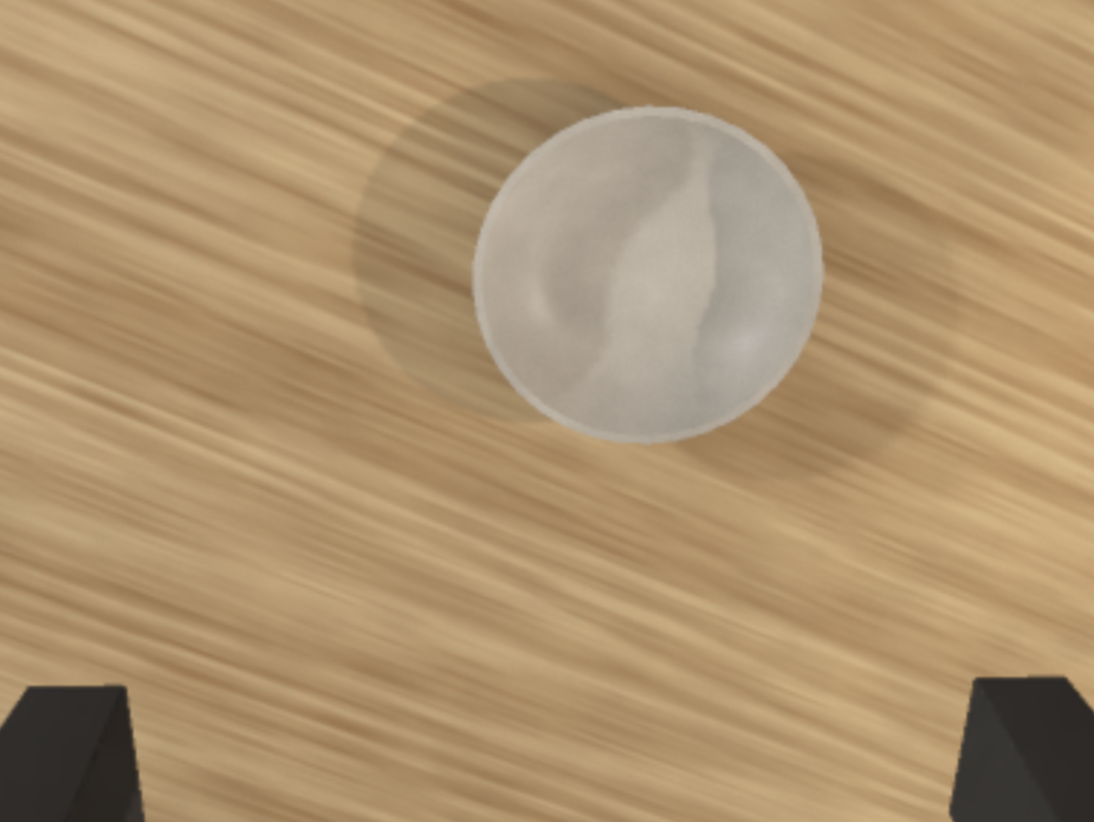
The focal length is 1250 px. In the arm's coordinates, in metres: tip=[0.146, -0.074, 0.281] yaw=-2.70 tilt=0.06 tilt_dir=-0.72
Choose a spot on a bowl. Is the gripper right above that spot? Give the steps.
Bowl: at (646, 276)
Going straight down, the gripper lands at: (531, 160)
Error right in the picture ≈ 0.040 m
Error up in the picture ≈ -0.044 m
Picture right, in the arm's axes = (cos(yaw), sin(yaw)) = (cos(-2.70), sin(-2.70)) = (-0.904, -0.427)
Picture up, in the arm's axes = (-sin(yaw), cos(yaw)) = (0.427, -0.904)
Move = error right × picture right + error up × picture up = 0.040 × (-0.904, -0.427) + (-0.044) × (0.427, -0.904) = (-0.055, 0.023) m
Target = tip + move = (0.146, -0.074) + (-0.055, 0.023) = (0.091, -0.051) m
Length of the move = √((-0.055)² + 0.023²) = 0.060 m
Lined up (within 0.02 m)? 0.060 ≥ 0.02, so no
